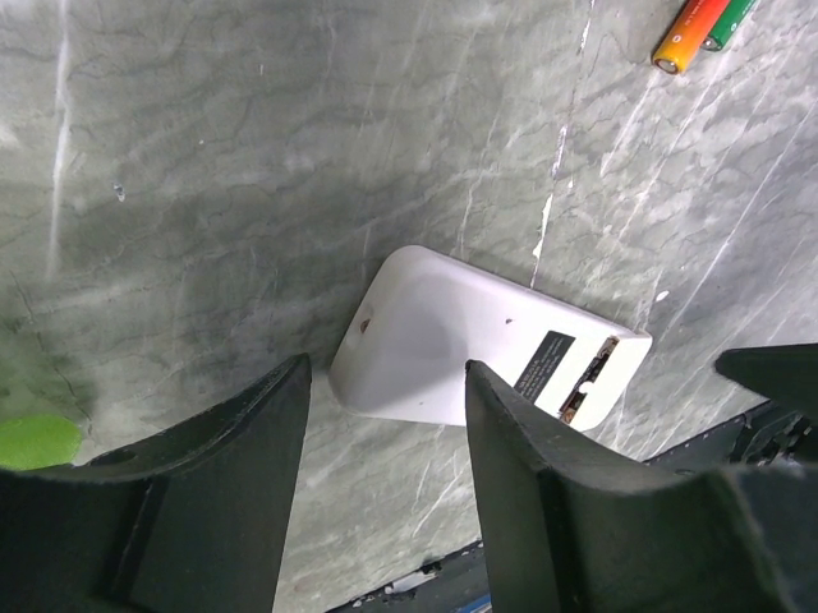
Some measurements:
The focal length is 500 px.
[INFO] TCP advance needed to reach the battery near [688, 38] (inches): 3.1
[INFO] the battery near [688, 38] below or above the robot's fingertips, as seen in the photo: above
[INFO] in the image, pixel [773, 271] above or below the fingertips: above
